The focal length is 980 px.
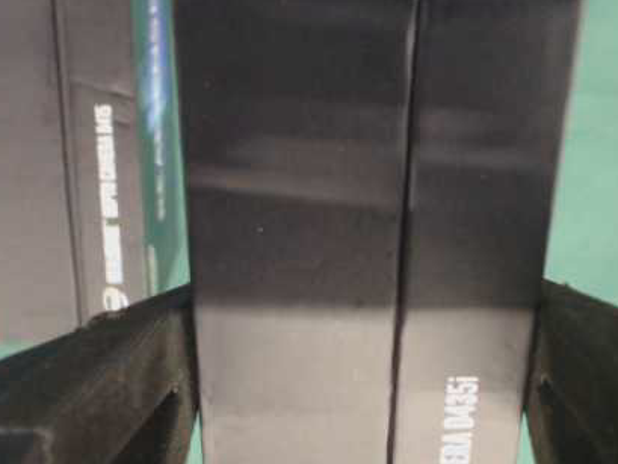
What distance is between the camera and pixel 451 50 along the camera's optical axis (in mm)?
120

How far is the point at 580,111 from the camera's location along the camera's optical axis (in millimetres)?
402

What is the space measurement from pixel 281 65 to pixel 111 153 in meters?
0.207

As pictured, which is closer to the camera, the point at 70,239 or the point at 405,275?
the point at 405,275

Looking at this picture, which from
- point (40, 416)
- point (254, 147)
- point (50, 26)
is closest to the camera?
point (40, 416)

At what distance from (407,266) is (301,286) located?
0.60 inches

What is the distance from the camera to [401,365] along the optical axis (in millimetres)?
144

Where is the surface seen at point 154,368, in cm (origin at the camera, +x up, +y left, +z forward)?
(-1.8, 2.0, 13.0)

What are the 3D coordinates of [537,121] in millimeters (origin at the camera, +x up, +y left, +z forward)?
(14, -29, 124)

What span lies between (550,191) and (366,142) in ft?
0.084

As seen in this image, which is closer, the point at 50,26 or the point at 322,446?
the point at 322,446

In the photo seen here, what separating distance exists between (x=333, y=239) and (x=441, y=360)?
0.085 feet

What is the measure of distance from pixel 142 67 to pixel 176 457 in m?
0.205

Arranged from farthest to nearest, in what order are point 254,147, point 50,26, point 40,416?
1. point 50,26
2. point 254,147
3. point 40,416

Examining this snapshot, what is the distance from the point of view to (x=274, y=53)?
0.393 feet

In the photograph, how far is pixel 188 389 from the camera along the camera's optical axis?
0.149 m

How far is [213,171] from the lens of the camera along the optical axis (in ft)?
0.424

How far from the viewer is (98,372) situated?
0.370ft

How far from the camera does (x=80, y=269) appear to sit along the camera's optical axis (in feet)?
1.090

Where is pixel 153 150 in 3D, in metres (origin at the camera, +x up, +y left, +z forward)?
(0.028, 0.054, 0.348)

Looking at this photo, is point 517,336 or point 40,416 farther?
point 517,336

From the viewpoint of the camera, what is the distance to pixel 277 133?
127 millimetres

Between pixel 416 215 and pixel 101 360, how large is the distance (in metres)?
0.046
